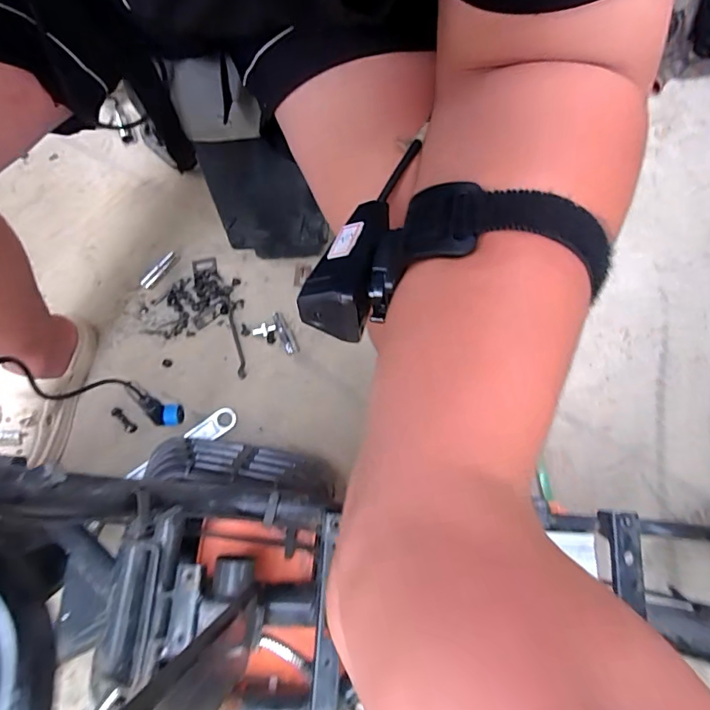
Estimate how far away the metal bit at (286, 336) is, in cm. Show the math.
Endpoints: (275, 312), (294, 354)
Physical span ~ 7.8 cm
Apparent span = sqrt((294 - 275)**2 + (354 - 312)**2) = 46 px
Focal length ~ 460 px
Depth = focal length * physical span / apparent span = 460 * 7.8 / 46 = 78.0 cm
